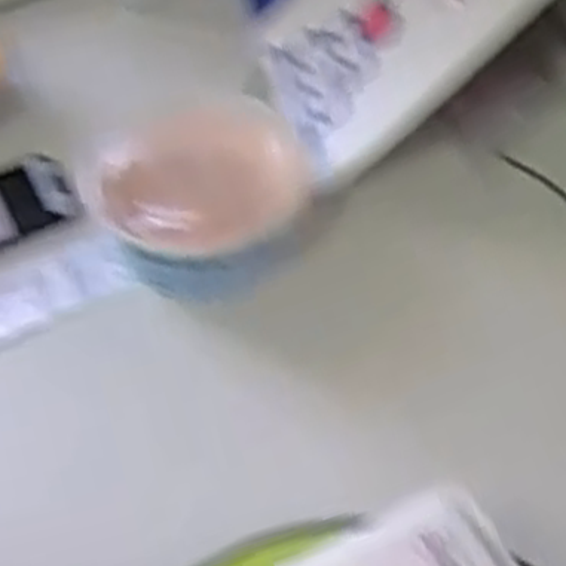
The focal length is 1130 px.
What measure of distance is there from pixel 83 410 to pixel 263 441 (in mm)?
132

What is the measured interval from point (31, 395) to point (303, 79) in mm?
344

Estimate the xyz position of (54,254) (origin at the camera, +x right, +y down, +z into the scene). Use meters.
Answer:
(-0.172, -0.022, 0.882)

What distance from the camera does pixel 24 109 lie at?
0.932m

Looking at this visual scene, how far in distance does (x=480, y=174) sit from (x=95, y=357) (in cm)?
31.8

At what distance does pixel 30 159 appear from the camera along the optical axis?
92.4cm

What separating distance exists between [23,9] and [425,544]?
702 mm

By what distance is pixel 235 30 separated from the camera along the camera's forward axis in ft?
3.408

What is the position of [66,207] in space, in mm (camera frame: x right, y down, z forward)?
(-167, -59, 900)

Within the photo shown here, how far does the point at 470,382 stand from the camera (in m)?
0.869

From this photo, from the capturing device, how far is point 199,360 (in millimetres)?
843

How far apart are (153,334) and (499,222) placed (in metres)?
0.272

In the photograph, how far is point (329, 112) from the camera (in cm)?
92.9

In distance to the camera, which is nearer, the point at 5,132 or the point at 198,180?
the point at 198,180

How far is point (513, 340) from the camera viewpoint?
0.857 metres

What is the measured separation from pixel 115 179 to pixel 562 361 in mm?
362

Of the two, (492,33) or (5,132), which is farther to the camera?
(5,132)

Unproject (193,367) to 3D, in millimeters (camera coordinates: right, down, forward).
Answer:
(-64, 62, 845)

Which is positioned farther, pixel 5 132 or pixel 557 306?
pixel 5 132

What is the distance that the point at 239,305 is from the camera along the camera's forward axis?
837mm

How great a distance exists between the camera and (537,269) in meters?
0.847
